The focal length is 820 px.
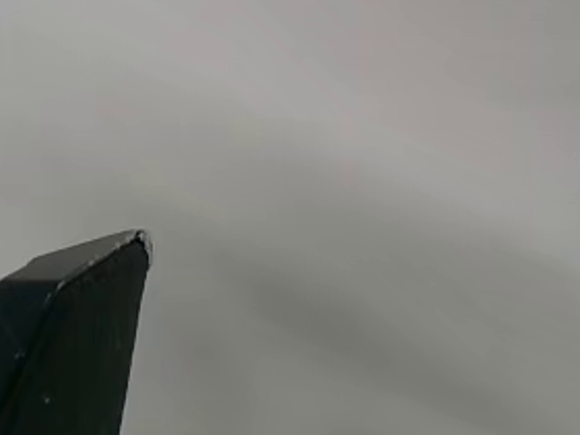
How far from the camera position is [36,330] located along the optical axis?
7.1 cm

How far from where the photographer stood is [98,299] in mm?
85

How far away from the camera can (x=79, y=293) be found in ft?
0.260

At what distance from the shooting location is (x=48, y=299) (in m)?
0.074

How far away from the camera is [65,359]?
0.074 meters
